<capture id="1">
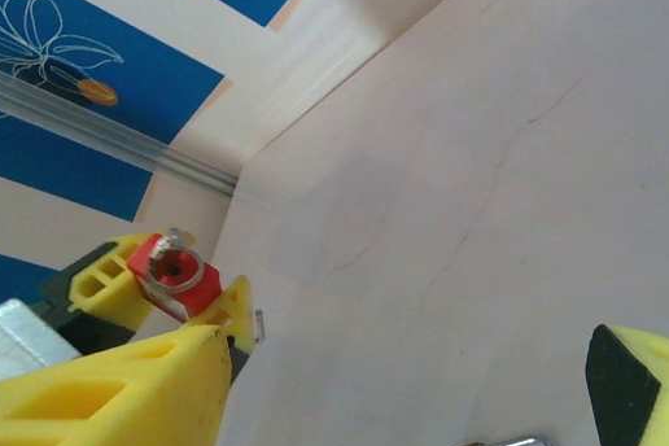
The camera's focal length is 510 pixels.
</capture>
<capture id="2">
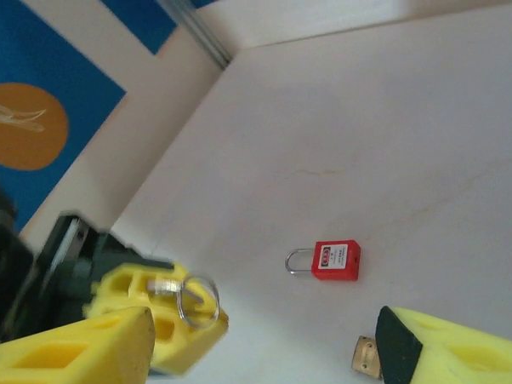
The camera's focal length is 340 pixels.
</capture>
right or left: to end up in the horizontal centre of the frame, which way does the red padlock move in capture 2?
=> left
